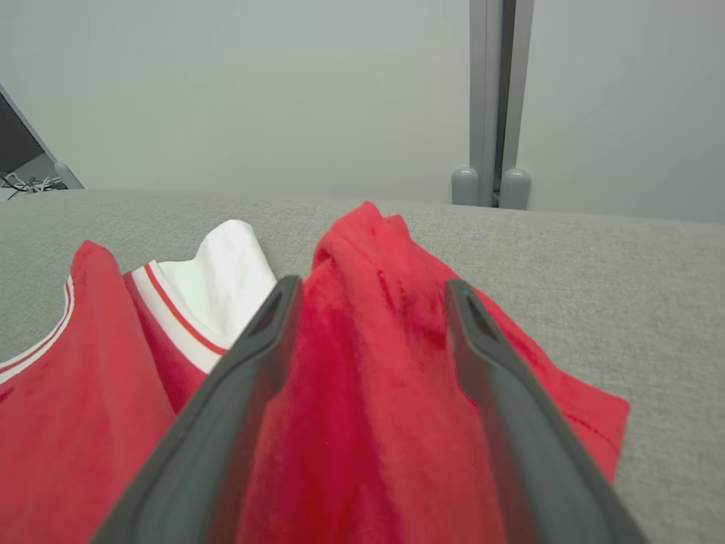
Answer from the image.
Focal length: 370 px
(1) Which of the two, point (130, 285) or point (186, 49), is further from the camera?
Solution: point (186, 49)
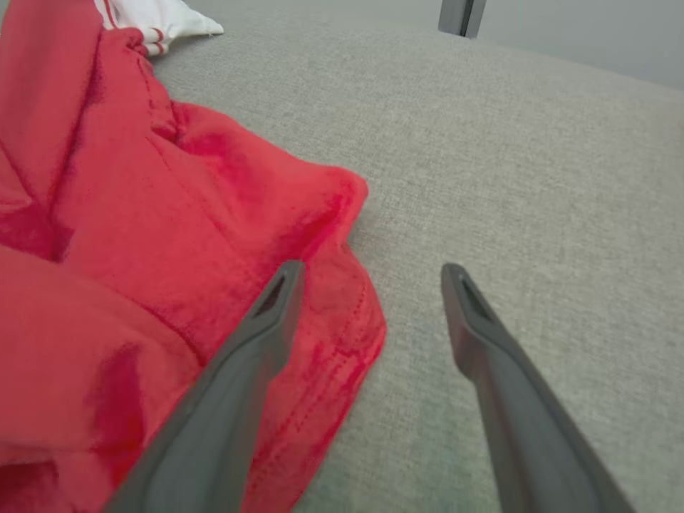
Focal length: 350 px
(2) Which of the two, point (531, 75) or point (408, 227), is further from the camera?
Solution: point (531, 75)
